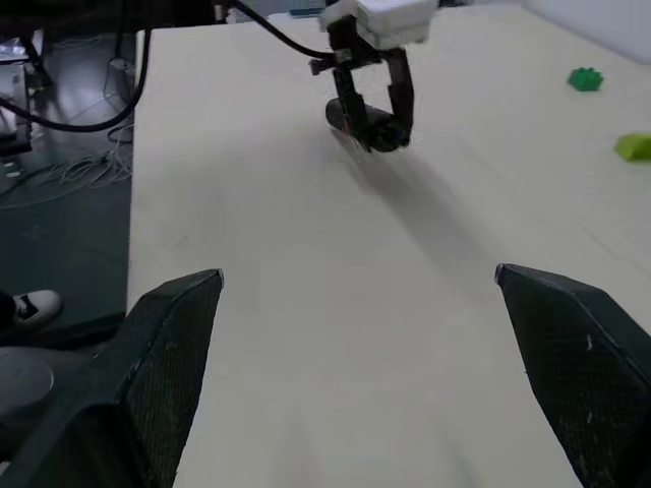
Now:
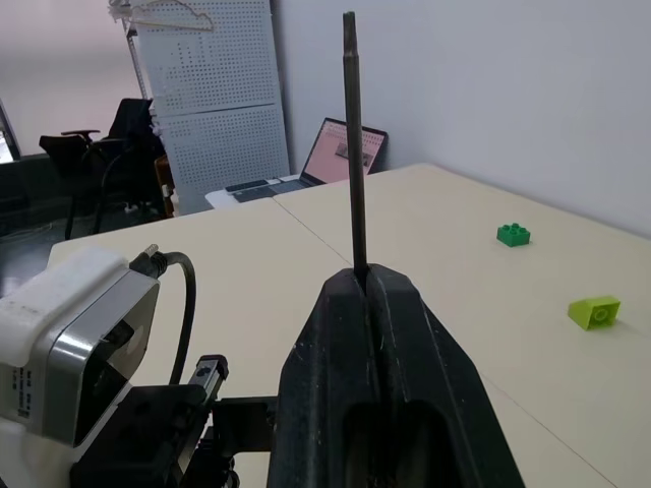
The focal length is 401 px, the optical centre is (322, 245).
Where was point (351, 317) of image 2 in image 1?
on the gripper
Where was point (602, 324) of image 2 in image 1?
[645, 158]
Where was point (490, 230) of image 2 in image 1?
[564, 73]
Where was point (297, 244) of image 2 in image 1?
hidden
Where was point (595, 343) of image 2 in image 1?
[631, 171]
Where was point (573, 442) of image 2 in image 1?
[584, 227]
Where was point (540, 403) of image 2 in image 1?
[566, 200]
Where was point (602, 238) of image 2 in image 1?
out of view
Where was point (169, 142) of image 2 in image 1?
out of view
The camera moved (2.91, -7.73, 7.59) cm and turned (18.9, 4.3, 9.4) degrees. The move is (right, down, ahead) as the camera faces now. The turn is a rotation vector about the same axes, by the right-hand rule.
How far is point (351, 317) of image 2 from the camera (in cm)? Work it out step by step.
In image 1: it moves with the camera, so can't triangulate
Depth by eye ≈ 7.1 cm
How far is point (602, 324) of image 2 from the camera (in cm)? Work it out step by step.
In image 1: (645, 158)
Lens distortion: small
Without the rotation = (645, 158) rotated by (-18.9, -4.3, -9.4) degrees = (582, 247)
Shift in y = 247 − 324 = -77 px
Pixels from centre = 247 − 245 = 2 px
Depth = (focal length × move down − pixels from centre × move ahead) ÷ shift = (401 × (-7.73) − 2 × 7.59) ÷ (-77) = (-3099.73 − 15.18) ÷ (-77) = -3114.91 ÷ (-77) = 40.5 cm
